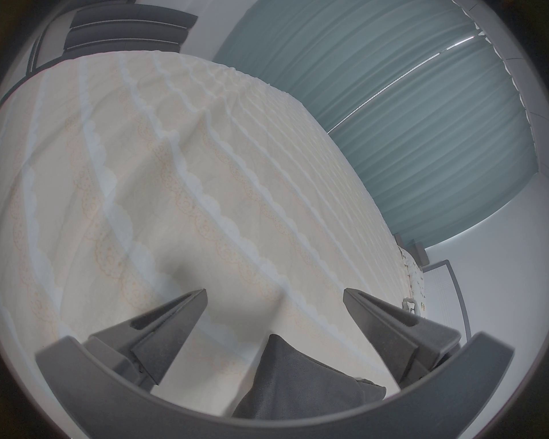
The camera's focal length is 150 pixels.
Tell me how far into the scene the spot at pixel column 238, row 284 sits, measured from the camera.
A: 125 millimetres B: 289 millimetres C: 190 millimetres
A: 125 millimetres
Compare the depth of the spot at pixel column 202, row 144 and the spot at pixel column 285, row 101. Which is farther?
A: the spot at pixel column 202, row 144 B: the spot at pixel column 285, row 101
B: the spot at pixel column 285, row 101
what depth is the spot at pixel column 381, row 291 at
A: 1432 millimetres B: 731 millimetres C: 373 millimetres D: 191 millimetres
C: 373 millimetres
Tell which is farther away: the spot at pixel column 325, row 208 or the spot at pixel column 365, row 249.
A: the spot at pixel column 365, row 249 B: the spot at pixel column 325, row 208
A: the spot at pixel column 365, row 249
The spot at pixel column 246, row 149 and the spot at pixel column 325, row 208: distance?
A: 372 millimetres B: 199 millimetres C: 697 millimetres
B: 199 millimetres
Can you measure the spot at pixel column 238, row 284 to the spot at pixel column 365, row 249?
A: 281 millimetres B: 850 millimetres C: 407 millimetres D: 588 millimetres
C: 407 millimetres
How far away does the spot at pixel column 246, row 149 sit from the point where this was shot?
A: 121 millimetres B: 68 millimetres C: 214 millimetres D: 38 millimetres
C: 214 millimetres
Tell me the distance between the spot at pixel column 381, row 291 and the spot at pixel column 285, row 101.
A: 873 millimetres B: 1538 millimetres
A: 873 millimetres
